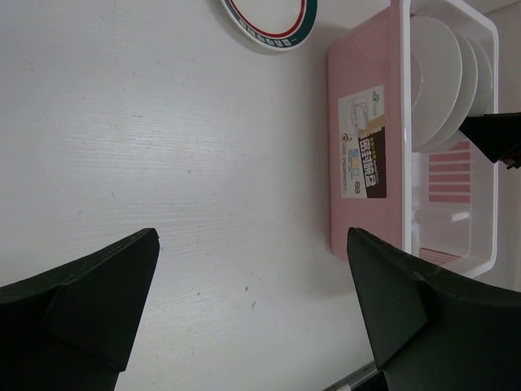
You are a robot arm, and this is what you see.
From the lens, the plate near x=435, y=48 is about 387 millimetres away.
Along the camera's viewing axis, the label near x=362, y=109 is 442 millimetres out.
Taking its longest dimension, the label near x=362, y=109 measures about 147 millimetres.
